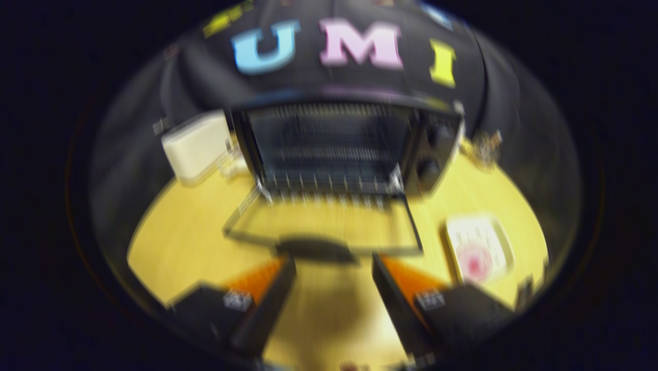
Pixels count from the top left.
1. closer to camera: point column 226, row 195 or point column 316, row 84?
point column 226, row 195
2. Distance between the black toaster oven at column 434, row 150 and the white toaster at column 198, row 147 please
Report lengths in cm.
51.1 centimeters
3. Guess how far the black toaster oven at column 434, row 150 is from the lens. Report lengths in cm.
20.3 centimeters
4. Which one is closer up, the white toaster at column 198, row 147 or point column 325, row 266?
point column 325, row 266
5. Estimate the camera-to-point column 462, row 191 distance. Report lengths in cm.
29.9 centimeters
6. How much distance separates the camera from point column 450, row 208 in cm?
26.7 centimeters
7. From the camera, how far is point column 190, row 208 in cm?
27.9 centimeters
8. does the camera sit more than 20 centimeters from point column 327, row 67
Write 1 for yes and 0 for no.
1
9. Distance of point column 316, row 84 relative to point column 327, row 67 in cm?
10.5 centimeters
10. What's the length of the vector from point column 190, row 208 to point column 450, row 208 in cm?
55.4 centimeters
